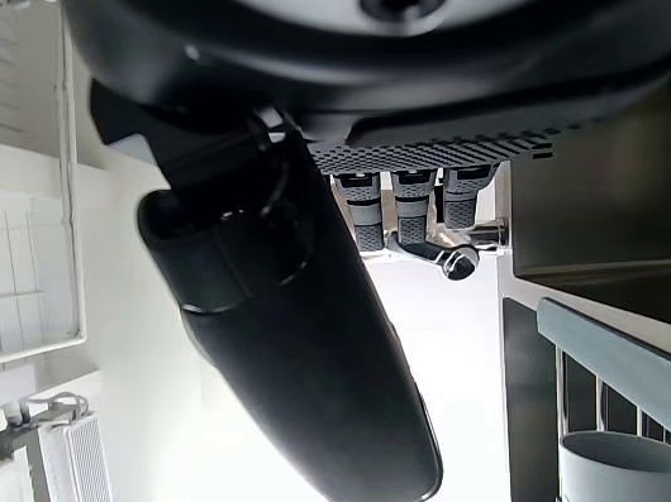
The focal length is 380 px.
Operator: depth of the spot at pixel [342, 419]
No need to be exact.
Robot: Depth: 7 cm.
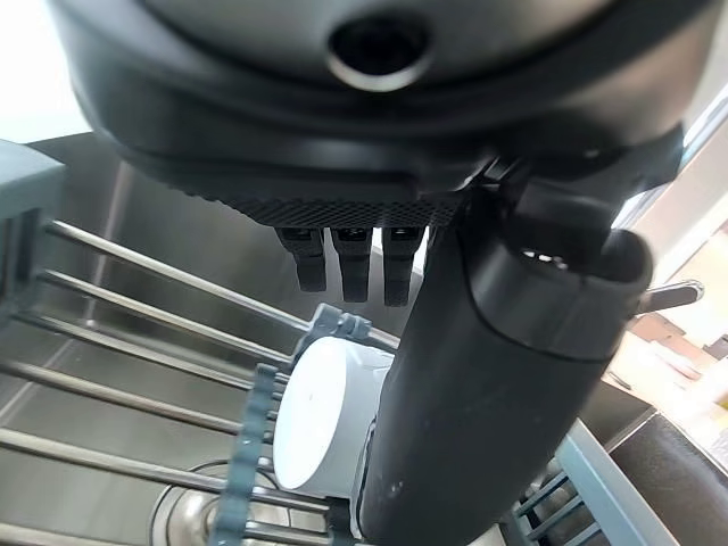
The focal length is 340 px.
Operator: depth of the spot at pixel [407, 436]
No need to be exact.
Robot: Depth: 7 cm.
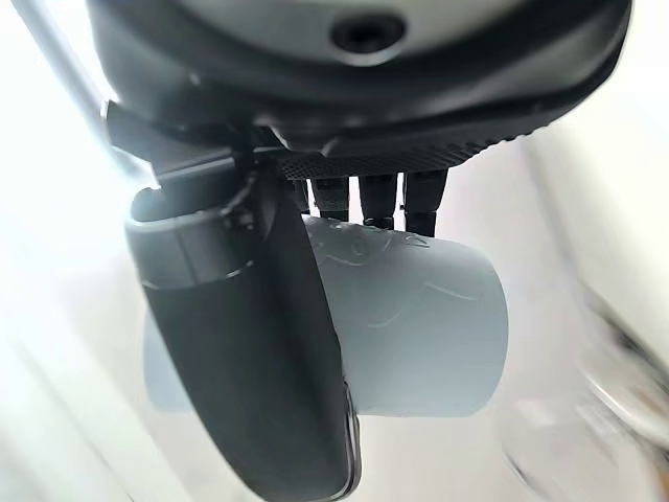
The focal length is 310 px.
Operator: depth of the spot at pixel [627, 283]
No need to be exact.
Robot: Depth: 42 cm.
